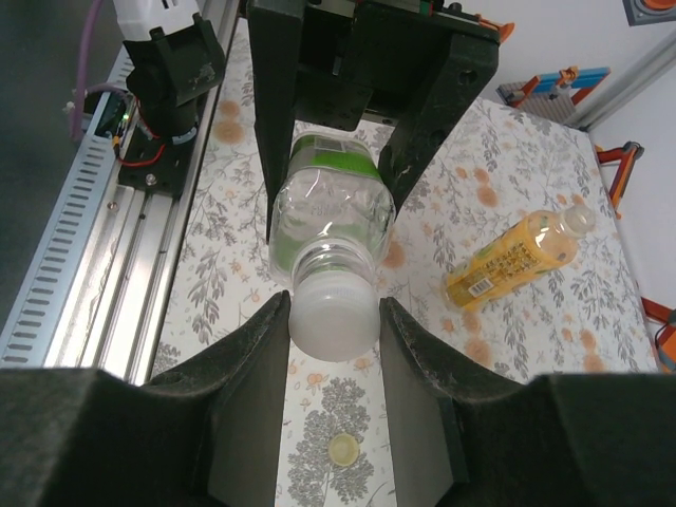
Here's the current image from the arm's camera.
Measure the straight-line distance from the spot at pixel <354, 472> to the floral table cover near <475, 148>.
537 mm

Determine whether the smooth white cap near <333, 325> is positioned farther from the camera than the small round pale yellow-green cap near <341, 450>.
nope

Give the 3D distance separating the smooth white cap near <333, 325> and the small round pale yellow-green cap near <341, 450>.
341 mm

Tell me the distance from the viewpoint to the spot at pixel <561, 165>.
766 mm

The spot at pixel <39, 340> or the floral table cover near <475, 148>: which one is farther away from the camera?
the floral table cover near <475, 148>

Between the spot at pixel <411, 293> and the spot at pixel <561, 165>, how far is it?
446 mm

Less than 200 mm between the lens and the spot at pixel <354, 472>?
nope

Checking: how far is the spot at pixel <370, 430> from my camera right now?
446 mm

